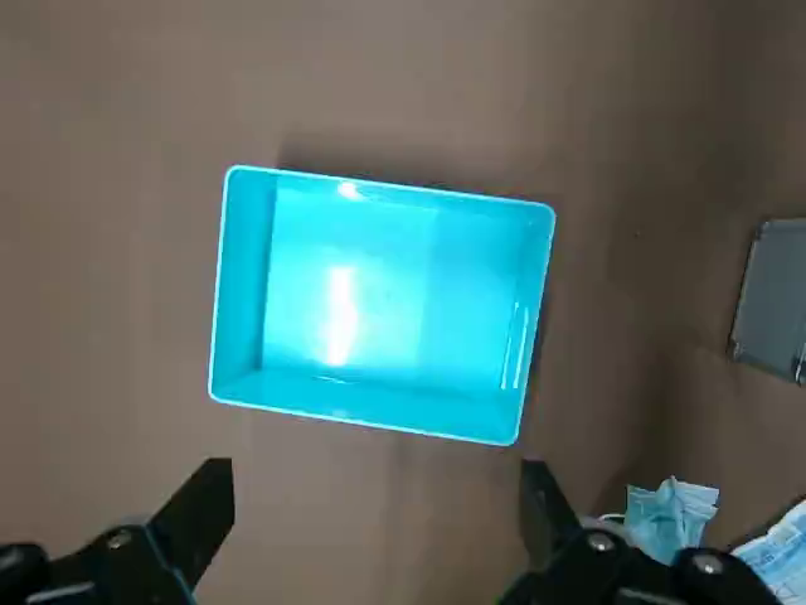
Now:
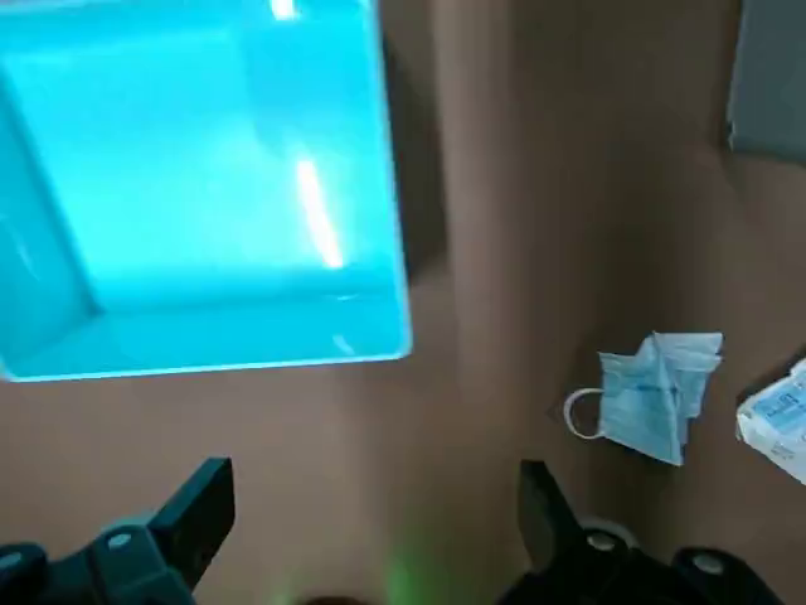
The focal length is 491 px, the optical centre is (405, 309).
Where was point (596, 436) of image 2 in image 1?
hidden
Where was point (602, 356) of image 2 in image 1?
[629, 488]
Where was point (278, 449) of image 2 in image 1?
[354, 514]
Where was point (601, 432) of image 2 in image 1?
hidden
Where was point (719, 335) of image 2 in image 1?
[717, 491]
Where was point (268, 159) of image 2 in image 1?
[430, 292]
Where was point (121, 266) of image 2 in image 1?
[292, 337]
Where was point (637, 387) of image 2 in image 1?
[655, 518]
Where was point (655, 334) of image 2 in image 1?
[672, 478]
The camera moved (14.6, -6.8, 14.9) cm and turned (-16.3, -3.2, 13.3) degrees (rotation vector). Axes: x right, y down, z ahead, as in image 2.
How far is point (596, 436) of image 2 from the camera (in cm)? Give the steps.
Same point in image 1: hidden, so can't triangulate
Depth by eye ≈ 48.7 cm
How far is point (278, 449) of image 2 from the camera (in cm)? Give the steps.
Same point in image 1: (354, 514)
Lens distortion: small
Without the rotation = (354, 514) rotated by (16.3, 3.2, -13.3) degrees = (414, 367)
Parallax in x = 414 - 278 = 136 px
Pixels from centre = 414 - 405 = 9 px
Depth = (focal length * move right - pixels from centre * move ahead) / parallax = (491 * 14.6 - 9 * 14.9) / 136 = (7168.6 - 134.1) / 136 = 7034.5 / 136 = 51.7 cm
